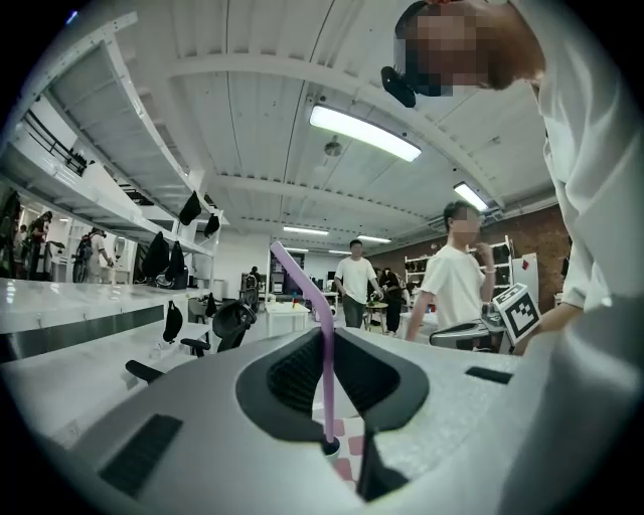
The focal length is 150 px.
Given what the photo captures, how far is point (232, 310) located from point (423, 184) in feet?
10.289

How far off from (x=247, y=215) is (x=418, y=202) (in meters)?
4.267

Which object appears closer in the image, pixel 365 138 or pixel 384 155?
pixel 365 138

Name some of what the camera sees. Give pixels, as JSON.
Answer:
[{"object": "thin purple straw", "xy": [302, 286]}]

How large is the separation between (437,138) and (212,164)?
9.977ft

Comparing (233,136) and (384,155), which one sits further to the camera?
(384,155)

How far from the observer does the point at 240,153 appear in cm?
175.3

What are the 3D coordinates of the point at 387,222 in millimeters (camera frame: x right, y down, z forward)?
(1792, -880, 4029)

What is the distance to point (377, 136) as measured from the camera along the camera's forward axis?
1143 millimetres

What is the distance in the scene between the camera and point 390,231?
4708 mm

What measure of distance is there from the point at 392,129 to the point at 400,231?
3.651m

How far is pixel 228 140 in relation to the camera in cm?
149.1

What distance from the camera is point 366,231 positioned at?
479.8 cm

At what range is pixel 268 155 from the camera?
185.4cm

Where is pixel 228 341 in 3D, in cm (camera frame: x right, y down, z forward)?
(-39.5, 36.4, 51.6)

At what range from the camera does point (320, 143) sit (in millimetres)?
1673

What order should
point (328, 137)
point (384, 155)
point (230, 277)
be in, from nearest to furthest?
point (328, 137) → point (384, 155) → point (230, 277)

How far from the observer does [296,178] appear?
2.404m
